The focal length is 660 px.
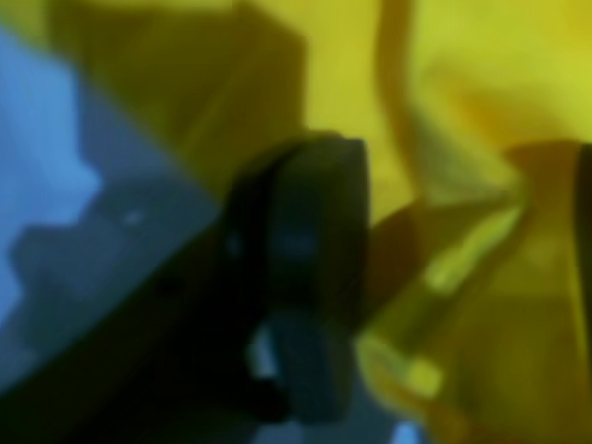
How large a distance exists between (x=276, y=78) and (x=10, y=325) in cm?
8.5

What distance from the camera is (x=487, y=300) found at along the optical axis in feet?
0.452

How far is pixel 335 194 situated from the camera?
0.306ft

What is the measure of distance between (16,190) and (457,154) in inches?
3.67

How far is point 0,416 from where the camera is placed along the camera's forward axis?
69 mm

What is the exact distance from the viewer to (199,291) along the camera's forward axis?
0.278 feet

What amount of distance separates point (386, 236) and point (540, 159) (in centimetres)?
3.6

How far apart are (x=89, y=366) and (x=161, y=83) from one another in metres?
0.077

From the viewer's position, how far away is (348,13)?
0.129 m

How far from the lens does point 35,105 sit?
150 mm

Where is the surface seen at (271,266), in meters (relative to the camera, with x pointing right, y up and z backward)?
(-0.002, -0.006, -0.086)

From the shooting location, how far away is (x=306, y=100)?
0.135m

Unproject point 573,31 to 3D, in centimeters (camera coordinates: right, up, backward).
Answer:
(5.4, 3.8, -12.2)

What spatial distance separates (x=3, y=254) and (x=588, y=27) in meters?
0.133

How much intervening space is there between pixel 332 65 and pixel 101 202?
0.059m

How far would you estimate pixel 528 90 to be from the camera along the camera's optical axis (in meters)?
0.124

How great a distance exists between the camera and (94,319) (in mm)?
165

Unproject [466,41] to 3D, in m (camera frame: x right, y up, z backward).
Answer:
(0.032, 0.034, -0.123)
